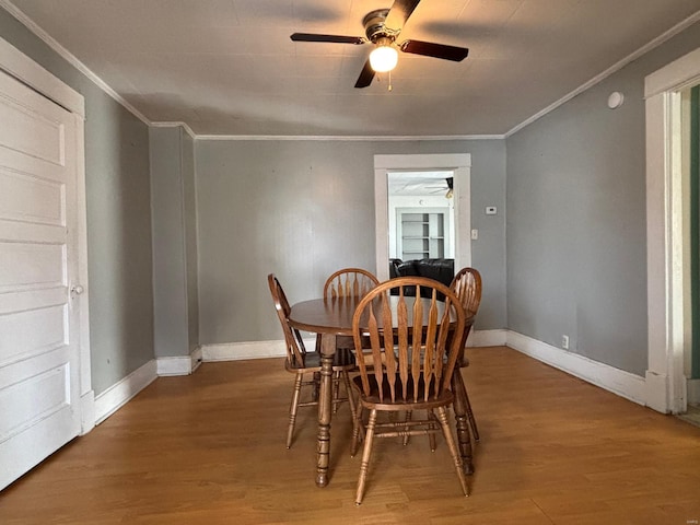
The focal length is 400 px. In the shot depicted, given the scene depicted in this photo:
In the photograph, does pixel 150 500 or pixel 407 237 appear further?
pixel 407 237

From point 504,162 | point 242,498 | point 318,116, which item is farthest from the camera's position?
point 504,162

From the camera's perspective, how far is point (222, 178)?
395 centimetres

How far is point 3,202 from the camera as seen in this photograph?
180cm

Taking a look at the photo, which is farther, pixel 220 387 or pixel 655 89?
pixel 220 387

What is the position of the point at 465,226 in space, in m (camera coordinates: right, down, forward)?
(1.19, -0.37, 4.16)

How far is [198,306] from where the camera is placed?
12.9ft

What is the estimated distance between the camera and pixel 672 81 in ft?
7.45

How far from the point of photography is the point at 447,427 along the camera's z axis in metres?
1.61

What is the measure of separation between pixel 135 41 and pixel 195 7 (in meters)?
0.53

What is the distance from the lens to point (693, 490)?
65.1 inches

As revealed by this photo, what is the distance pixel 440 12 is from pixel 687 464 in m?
2.44

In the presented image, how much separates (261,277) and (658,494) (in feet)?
10.8

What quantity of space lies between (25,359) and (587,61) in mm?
3595

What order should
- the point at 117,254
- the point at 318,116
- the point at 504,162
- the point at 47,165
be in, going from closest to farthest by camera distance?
1. the point at 47,165
2. the point at 117,254
3. the point at 318,116
4. the point at 504,162

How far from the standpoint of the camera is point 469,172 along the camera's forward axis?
4.18 metres

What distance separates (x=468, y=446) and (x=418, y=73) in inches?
89.3

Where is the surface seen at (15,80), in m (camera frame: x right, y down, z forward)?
(-1.55, -0.84, 1.88)

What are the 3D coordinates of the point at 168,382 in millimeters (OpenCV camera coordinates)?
(-1483, 981, 3316)

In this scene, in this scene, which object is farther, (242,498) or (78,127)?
(78,127)

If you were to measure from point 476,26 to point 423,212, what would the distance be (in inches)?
281

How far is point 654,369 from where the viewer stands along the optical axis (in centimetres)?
247

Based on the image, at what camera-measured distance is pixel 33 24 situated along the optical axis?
201cm
